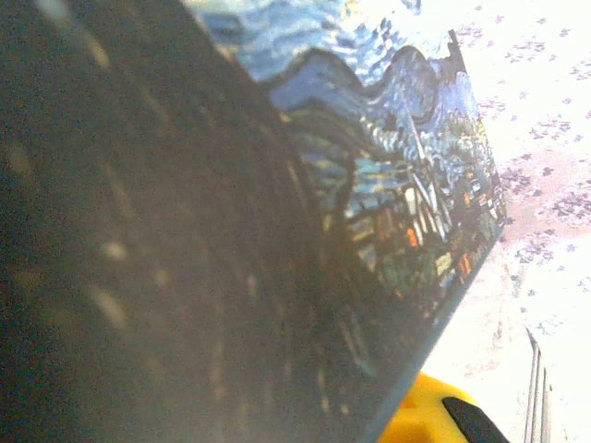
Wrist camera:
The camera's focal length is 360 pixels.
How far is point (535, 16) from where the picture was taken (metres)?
0.500 m
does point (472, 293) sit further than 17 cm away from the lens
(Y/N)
Y
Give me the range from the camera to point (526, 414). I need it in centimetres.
39.5 cm
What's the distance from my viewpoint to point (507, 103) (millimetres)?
535 mm
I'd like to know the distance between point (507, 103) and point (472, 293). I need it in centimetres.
34.4 cm
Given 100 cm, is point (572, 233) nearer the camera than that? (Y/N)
Y
